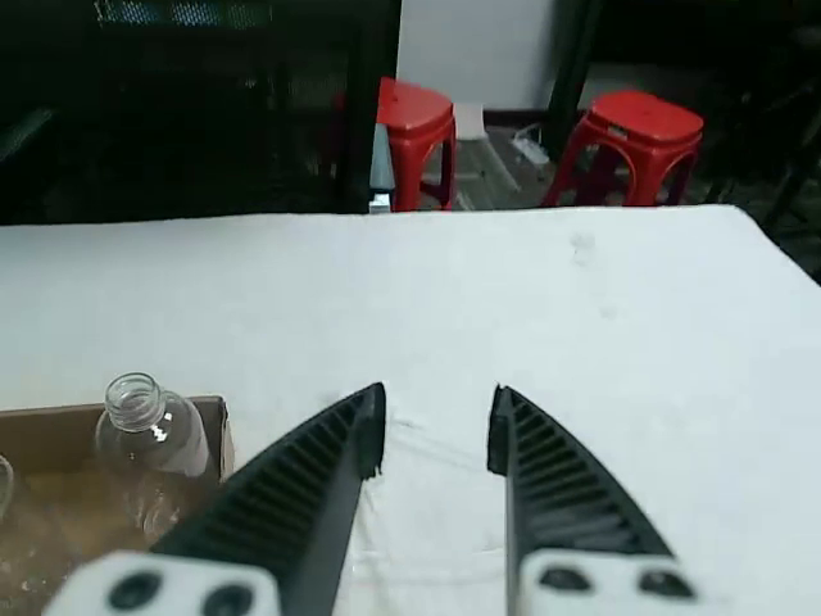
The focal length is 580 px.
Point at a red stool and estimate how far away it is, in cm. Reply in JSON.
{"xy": [636, 128], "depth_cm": 148.7}
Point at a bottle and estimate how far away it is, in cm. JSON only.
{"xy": [149, 439], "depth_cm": 22.2}
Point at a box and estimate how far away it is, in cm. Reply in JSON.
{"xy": [46, 443], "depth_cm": 28.9}
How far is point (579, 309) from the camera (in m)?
0.446
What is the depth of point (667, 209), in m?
0.570
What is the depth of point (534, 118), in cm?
230.0
